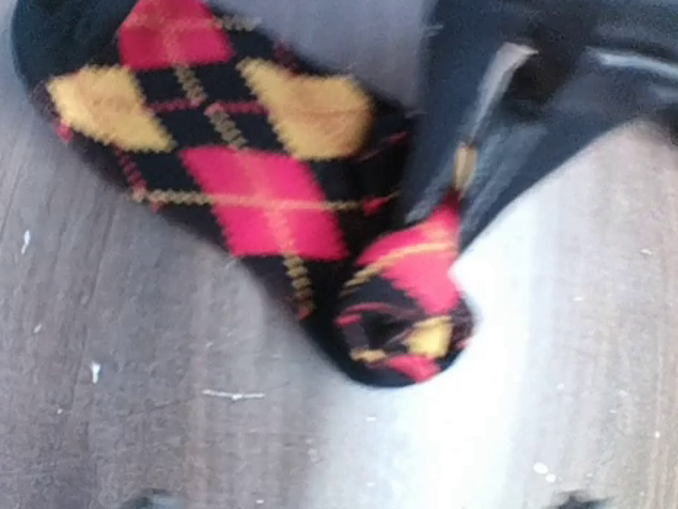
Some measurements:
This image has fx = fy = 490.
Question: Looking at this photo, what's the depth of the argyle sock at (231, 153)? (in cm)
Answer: Somewhere near 15 cm.

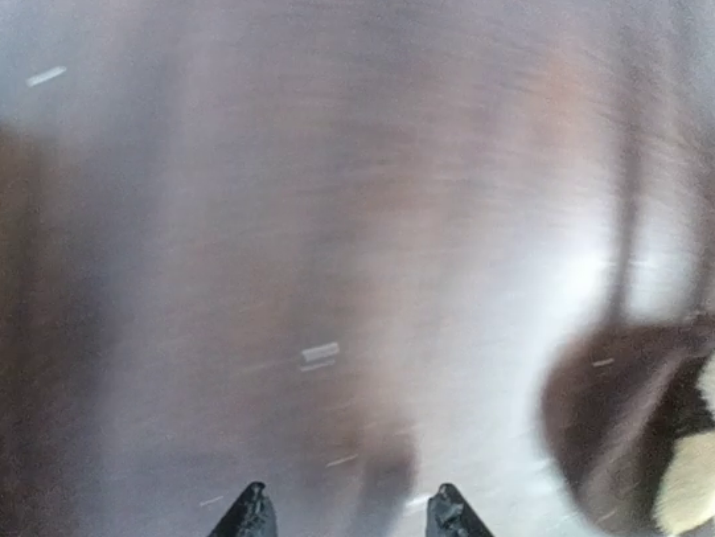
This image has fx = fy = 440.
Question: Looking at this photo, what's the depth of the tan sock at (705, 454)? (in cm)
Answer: Somewhere near 10 cm.

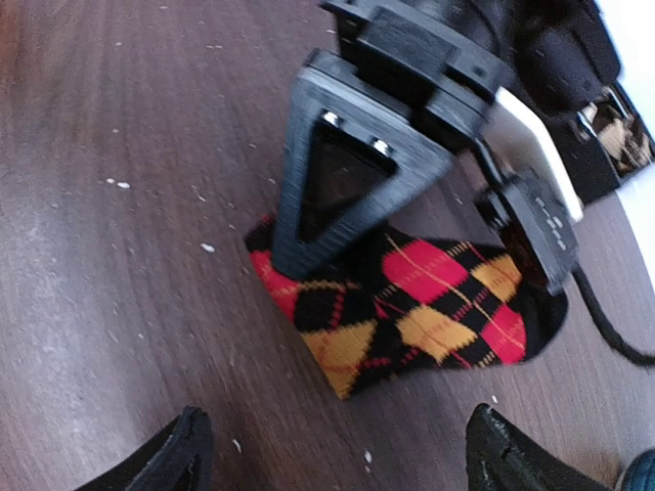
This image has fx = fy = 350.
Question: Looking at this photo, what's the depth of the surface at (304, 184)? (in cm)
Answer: Somewhere near 13 cm.

